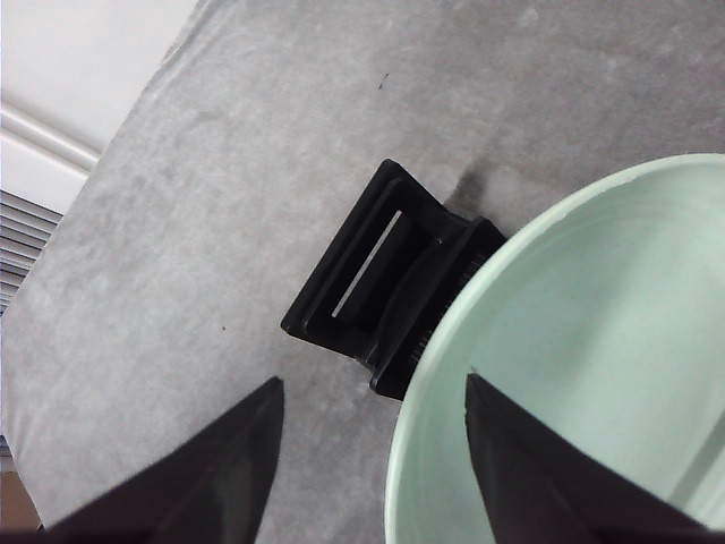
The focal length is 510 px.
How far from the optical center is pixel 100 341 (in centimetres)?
50.4

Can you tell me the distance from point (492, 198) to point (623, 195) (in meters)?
0.18

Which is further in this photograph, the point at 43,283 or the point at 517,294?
the point at 43,283

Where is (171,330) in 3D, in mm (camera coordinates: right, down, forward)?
(-178, 53, 455)

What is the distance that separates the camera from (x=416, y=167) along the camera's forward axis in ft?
1.23

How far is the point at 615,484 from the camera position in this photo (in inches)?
2.96

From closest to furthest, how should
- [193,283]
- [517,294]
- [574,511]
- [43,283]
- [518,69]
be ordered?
[574,511], [517,294], [518,69], [193,283], [43,283]

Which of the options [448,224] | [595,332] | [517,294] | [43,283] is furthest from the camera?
[43,283]

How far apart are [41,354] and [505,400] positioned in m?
0.59

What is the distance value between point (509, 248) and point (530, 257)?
2.0 centimetres

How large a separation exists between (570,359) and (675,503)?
0.08 metres

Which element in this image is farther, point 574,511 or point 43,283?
point 43,283

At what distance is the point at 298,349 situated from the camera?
0.38 m

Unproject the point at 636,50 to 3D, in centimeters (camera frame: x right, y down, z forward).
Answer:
(16.3, -13.6, 31.6)

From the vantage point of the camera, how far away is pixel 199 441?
0.09 m

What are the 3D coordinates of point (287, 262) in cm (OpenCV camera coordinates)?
(-6.8, -0.7, 41.0)

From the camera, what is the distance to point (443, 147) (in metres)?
0.37

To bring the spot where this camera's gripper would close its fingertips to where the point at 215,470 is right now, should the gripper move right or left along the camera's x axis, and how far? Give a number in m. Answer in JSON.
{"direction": "left", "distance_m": 0.026}

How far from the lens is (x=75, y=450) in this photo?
1.551 feet

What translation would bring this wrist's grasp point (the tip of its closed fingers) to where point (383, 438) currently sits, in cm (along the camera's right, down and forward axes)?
(0.7, 7.7, 20.1)

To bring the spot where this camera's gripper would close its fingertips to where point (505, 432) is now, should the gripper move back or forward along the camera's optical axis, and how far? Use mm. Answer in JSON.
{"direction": "back", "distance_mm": 32}

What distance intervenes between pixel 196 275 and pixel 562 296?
36.2cm

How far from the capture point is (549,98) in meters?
0.34

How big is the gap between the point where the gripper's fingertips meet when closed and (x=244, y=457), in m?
0.04

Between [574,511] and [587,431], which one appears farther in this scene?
[587,431]

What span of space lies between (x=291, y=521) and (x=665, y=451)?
9.23 inches

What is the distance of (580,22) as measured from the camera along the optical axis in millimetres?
343
